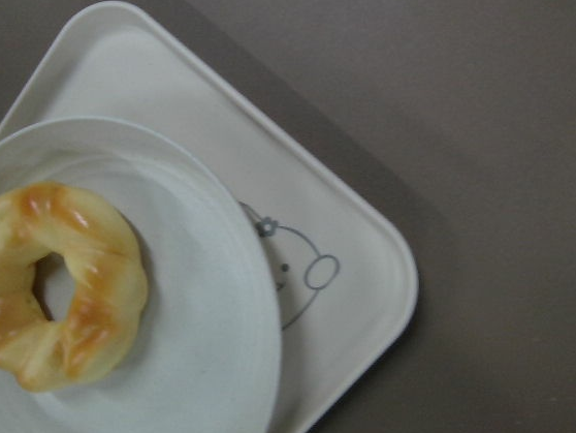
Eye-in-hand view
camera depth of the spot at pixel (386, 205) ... 205 mm.
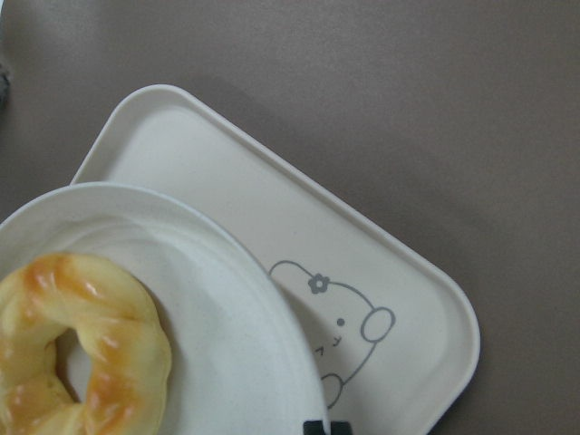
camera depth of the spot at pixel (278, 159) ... 210 mm.
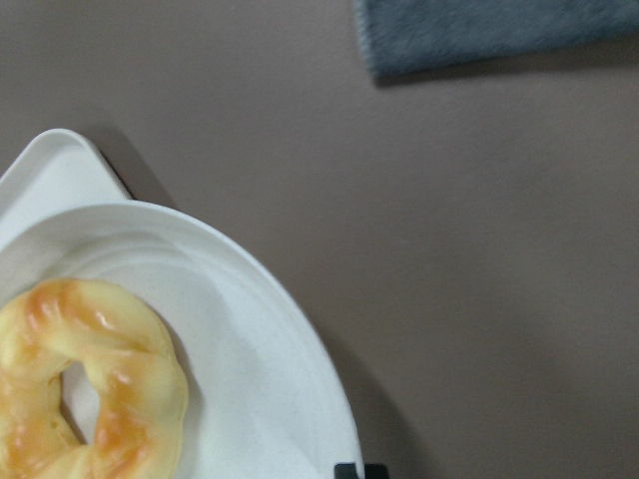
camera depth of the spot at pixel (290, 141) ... 255 mm.
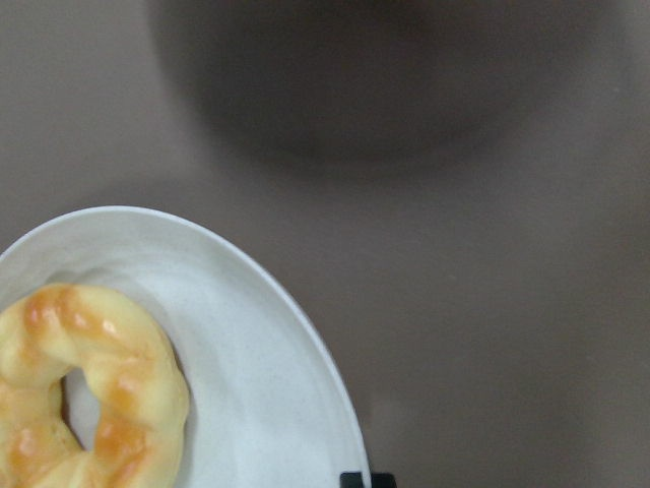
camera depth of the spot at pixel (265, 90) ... 203 mm.
